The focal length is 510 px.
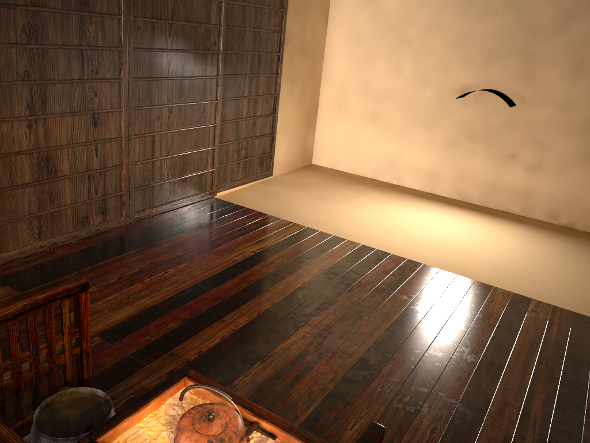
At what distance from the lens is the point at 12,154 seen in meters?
2.81

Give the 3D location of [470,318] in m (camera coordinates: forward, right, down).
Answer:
(2.87, 0.99, 0.63)

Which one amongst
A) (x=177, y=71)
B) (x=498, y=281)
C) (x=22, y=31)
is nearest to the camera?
(x=22, y=31)

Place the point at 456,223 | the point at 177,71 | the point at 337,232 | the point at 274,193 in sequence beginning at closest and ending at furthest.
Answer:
1. the point at 177,71
2. the point at 337,232
3. the point at 456,223
4. the point at 274,193

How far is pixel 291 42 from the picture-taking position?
4.97 metres

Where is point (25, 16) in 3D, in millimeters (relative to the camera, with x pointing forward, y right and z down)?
(2694, -1421, -1003)

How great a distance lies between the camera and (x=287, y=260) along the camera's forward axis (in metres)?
3.35

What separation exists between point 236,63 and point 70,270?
2249 millimetres

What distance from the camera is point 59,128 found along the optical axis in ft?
9.92

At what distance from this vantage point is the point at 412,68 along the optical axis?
5.09 metres

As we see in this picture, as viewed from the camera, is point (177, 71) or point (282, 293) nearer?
point (282, 293)

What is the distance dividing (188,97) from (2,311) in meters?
2.55

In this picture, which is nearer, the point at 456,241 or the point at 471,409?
the point at 471,409

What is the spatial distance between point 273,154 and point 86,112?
89.7 inches

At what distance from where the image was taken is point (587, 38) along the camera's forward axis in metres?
4.26

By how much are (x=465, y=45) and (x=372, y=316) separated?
3134 mm

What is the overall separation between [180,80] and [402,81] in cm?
242

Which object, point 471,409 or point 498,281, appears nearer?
point 471,409

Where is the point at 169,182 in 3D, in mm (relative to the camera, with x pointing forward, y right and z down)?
(3910, -964, -185)

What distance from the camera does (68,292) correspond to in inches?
70.1

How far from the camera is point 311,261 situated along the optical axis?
133 inches

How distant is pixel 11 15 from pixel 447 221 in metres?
3.56

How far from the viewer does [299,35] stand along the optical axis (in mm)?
5060
